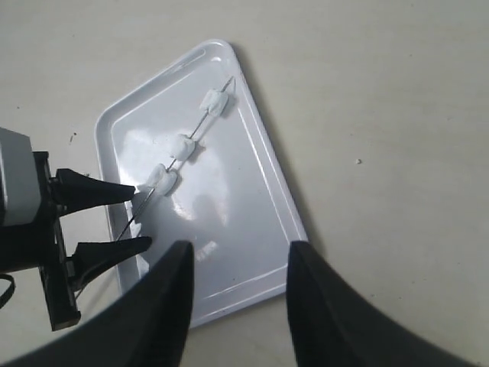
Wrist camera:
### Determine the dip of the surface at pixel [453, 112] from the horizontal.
0 deg

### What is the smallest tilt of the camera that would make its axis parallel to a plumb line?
30 deg

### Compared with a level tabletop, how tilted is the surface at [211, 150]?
1 deg

